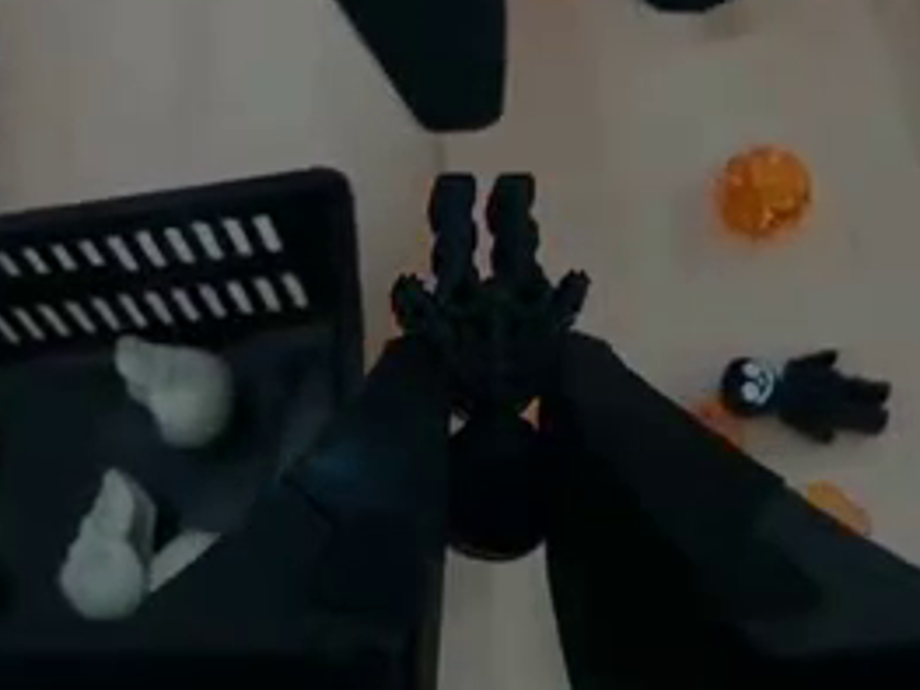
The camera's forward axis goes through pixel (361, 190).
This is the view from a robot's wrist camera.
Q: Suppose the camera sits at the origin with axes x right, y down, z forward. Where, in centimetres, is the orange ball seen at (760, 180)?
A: (9.2, -0.3, 26.8)
